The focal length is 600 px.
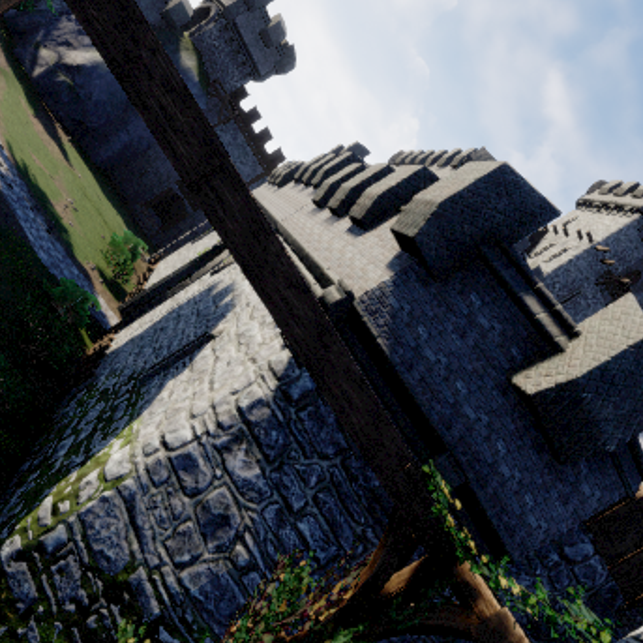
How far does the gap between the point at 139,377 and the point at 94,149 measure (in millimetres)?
33584

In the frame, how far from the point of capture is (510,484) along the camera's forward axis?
877 cm

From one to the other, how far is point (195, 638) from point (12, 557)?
3.65 meters

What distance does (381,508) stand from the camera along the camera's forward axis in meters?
8.68

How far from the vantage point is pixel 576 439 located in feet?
27.2

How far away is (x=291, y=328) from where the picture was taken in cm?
439

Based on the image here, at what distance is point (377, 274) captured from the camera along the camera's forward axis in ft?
34.1

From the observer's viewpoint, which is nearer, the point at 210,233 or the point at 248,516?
the point at 248,516

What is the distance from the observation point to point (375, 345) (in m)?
9.59

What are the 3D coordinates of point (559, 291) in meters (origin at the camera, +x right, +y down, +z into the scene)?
(20.74, -2.41, 52.40)

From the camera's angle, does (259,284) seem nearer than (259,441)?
Yes

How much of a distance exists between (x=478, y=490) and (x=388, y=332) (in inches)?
110

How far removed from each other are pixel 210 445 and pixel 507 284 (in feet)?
18.0

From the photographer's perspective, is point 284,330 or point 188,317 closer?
point 284,330

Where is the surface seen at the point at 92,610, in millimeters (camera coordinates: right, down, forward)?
(-3750, 4751, 9429)

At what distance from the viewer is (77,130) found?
43203 mm

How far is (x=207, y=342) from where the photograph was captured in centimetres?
1460

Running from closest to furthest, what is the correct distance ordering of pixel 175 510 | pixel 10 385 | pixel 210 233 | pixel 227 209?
1. pixel 227 209
2. pixel 175 510
3. pixel 10 385
4. pixel 210 233

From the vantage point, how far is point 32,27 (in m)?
44.6

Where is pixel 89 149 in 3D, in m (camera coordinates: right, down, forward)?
(-16.16, -11.77, 43.82)

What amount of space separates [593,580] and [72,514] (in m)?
9.65

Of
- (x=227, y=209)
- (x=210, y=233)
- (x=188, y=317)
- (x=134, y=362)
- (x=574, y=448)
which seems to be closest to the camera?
(x=227, y=209)

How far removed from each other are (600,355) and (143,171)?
44103mm
